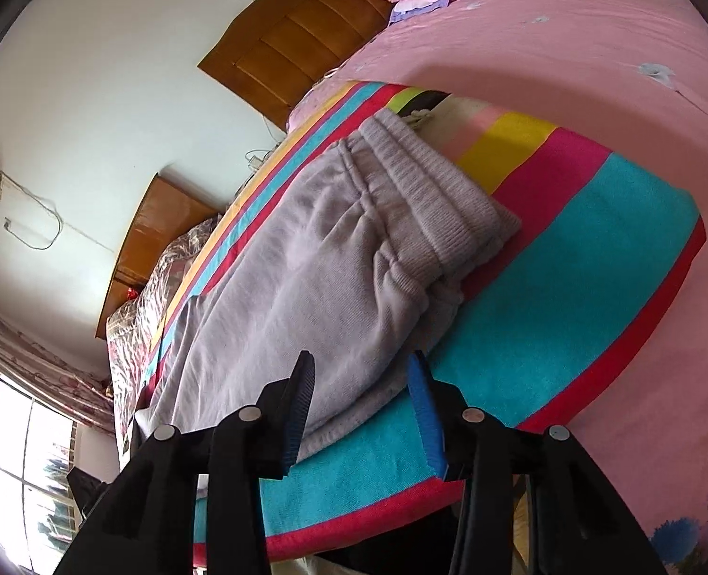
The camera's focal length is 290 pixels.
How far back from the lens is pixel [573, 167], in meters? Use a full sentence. Seen from the camera, pixel [573, 167] lies at a depth of 0.117 meters.
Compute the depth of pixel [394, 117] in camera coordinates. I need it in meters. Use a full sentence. The camera sees pixel [394, 117] at a depth of 0.209 meters.
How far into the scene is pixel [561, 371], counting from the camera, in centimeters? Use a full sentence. Pixel [561, 371] appears at a camera distance of 9.2 centimeters.
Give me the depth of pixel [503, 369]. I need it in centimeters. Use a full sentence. From the viewpoint of this photo, pixel [503, 369] is 11.0 centimeters away.
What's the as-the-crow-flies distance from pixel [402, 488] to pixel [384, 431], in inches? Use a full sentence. Pixel [402, 488] and pixel [384, 431] are 1.3 inches apart.
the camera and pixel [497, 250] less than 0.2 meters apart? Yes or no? yes
